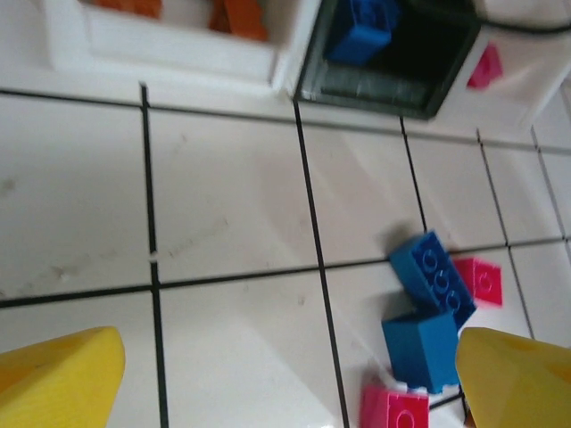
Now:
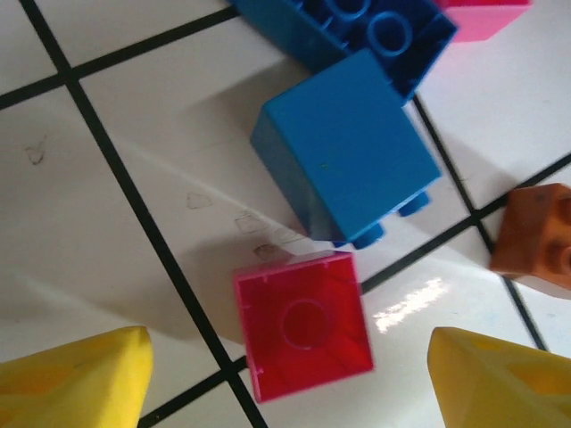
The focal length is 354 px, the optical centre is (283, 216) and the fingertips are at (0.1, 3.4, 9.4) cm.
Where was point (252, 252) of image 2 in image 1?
[371, 379]
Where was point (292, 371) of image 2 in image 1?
out of view
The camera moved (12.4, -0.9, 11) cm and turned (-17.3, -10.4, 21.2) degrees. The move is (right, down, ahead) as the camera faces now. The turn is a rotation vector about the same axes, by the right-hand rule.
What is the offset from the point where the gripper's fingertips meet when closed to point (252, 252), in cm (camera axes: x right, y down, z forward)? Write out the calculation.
Match in image 1: (371, 379)
Lens distortion: small
Corrected for the turn = (371, 379) rotated by (17.3, 10.4, -21.2) degrees = (468, 218)
Disparity in x = 468 - 252 = 216 px
Pixels from centre = 468 - 283 = 185 px
Depth = (focal length * move right - pixels from centre * move ahead) / disparity = (354 * 12.4 - 185 * 11) / 216 = (4389.6 - 2035) / 216 = 2354.6 / 216 = 10.9 cm
Right of the camera = (x - centre x) * depth / focal length = (252 - 283) * 10.9 / 354 = -1.0 cm
Down from the camera = (y - centre y) * depth / focal length = (252 - 216) * 10.9 / 354 = 1.1 cm
From the fingertips = (right, down, depth) - fingertips = (-1.0, 1.1, 10.9) - (0.1, 3.4, 9.4) = (-1.1, -2.3, 1.5) cm
Between the fingers? no
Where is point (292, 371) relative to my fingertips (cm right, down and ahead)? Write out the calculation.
Match in image 1: out of view, so can't triangulate
Depth by eye ~ 8.9 cm
Right of the camera = (x - centre x) * depth / focal length = (292 - 283) * 8.9 / 354 = 0.2 cm
Down from the camera = (y - centre y) * depth / focal length = (371 - 216) * 8.9 / 354 = 3.9 cm
From the fingertips = (right, down, depth) - fingertips = (0.2, 3.9, 8.9) - (0.1, 3.4, 9.4) = (0.1, 0.5, -0.5) cm
Between the fingers? yes
